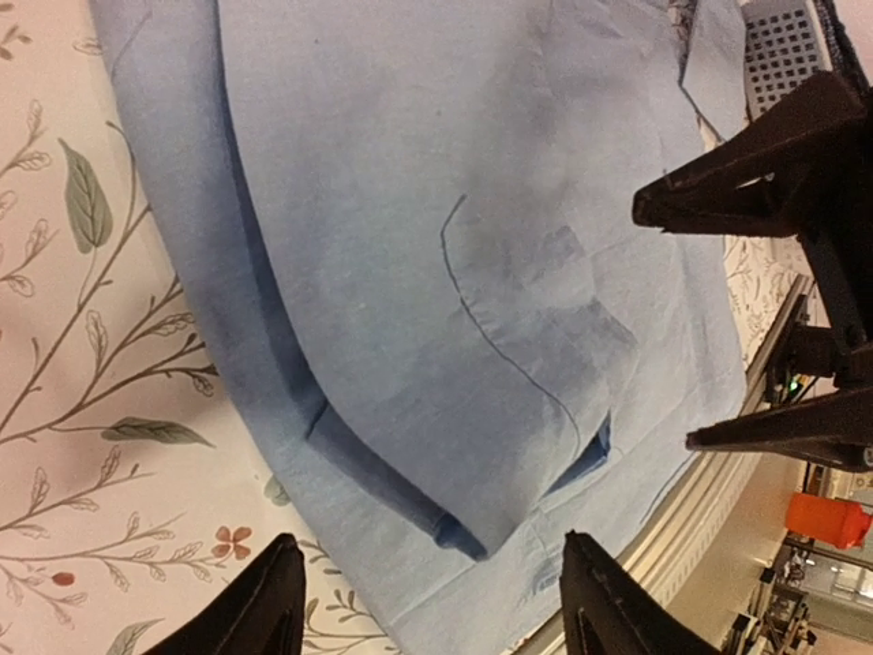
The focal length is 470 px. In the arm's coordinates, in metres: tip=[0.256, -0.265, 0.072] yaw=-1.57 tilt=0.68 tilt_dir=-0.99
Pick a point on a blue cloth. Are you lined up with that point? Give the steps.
Blue cloth: at (389, 184)
Going straight down, the gripper lands at: (329, 466)
Offset right in the image ~ 0.020 m
Offset up in the image ~ 0.090 m
Image right, in the arm's axes = (cos(yaw), sin(yaw)) = (cos(-1.57), sin(-1.57)) = (0.001, -1.000)
Image up, in the arm's axes = (-sin(yaw), cos(yaw)) = (1.000, 0.001)
Move = offset right * image right + offset up * image up = 0.020 * (0.001, -1.000) + 0.090 * (1.000, 0.001) = (0.090, -0.020) m
Target = tip + move = (0.256, -0.265) + (0.090, -0.020) = (0.346, -0.285) m
Length of the move = sqrt(0.090**2 + (-0.020)**2) = 0.092 m
Lined up (within 0.02 m)? 0.092 >= 0.02, so no
